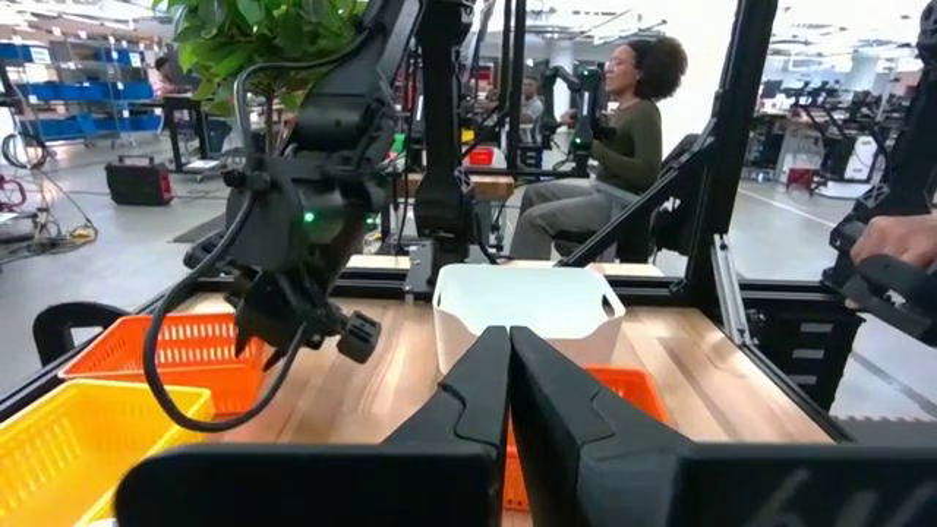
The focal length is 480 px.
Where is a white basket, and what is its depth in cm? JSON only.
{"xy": [558, 300], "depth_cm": 56.9}
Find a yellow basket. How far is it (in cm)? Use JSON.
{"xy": [76, 439], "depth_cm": 34.6}
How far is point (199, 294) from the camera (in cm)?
66.5
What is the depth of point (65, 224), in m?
3.540
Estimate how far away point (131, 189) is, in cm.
411.3
